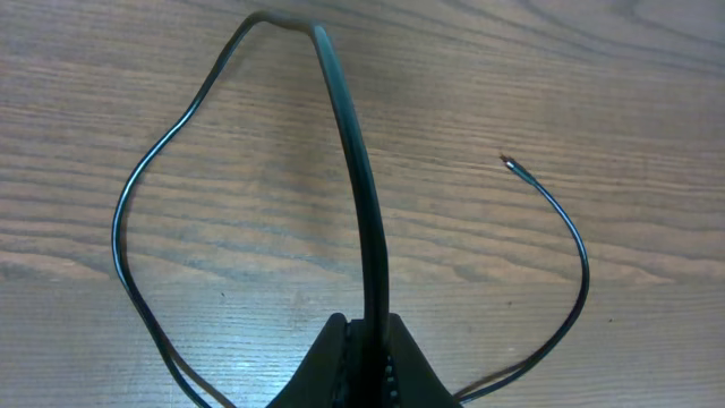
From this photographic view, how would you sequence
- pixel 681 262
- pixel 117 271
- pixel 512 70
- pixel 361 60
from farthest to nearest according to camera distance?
pixel 681 262, pixel 512 70, pixel 361 60, pixel 117 271

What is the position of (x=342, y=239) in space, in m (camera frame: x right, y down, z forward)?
(-0.017, 0.026, 0.270)

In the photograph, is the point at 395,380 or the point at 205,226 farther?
the point at 205,226

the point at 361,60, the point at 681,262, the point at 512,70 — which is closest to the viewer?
the point at 361,60

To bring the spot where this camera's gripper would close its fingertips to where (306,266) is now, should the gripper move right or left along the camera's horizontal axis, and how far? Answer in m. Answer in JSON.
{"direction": "left", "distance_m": 0.041}

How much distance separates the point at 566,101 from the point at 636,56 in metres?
0.088

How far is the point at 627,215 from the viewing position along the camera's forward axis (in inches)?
12.54

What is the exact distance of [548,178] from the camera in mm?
306

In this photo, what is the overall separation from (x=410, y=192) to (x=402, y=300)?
0.082m

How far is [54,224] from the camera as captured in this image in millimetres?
235

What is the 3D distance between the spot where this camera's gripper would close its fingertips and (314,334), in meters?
0.181

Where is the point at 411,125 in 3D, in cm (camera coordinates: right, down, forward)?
(3.6, -6.2, 28.6)

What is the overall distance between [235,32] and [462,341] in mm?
286

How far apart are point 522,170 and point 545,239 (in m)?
0.060

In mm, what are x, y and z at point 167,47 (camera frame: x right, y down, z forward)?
(-138, -110, 255)

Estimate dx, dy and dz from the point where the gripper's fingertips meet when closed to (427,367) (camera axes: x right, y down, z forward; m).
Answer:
(0.012, -0.004, -0.028)

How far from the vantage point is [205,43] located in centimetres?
26.0

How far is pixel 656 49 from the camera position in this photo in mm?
335

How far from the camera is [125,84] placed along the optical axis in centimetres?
24.8

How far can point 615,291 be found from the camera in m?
0.312

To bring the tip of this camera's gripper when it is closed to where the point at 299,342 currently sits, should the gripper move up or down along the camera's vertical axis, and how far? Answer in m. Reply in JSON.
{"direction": "down", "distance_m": 0.064}

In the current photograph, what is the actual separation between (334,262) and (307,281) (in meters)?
0.024

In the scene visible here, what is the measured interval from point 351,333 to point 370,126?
216 mm

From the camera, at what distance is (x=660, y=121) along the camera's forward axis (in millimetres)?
331

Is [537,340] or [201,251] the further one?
[537,340]

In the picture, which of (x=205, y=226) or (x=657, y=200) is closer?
(x=205, y=226)

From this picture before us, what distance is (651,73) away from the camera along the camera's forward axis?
33.3cm
